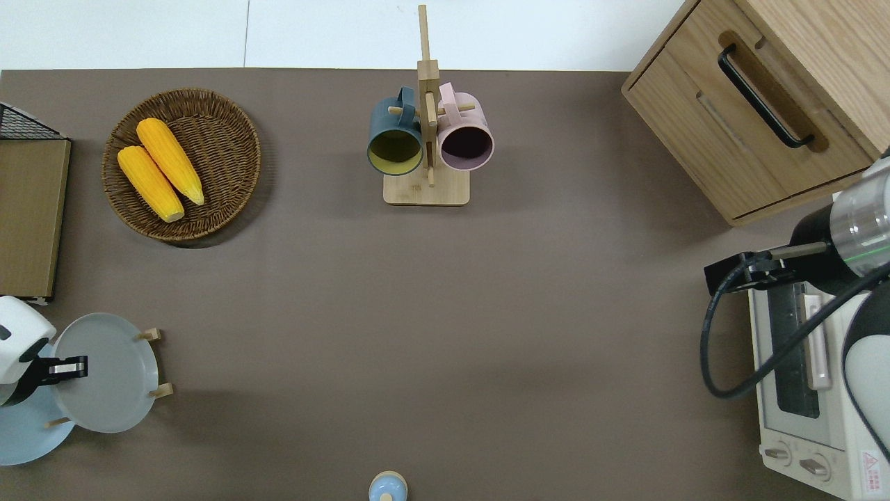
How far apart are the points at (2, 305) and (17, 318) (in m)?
0.02
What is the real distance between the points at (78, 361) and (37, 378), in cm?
4.8
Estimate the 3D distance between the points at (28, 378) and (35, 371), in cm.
1.3
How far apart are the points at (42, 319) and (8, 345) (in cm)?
3.7
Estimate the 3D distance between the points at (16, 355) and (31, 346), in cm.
1.4
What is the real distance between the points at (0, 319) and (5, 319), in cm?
0.5
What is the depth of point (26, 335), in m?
0.51
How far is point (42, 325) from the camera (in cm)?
52.1
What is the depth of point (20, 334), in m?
0.51
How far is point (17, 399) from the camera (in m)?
0.55
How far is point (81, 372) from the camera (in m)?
0.61
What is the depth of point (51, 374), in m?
0.59
